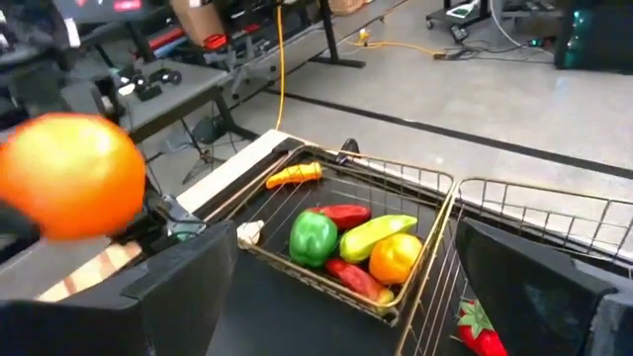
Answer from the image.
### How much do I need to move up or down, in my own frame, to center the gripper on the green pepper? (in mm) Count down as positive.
204

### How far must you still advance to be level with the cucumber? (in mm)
341

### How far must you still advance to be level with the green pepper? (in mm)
337

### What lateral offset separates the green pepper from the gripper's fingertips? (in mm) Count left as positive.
25

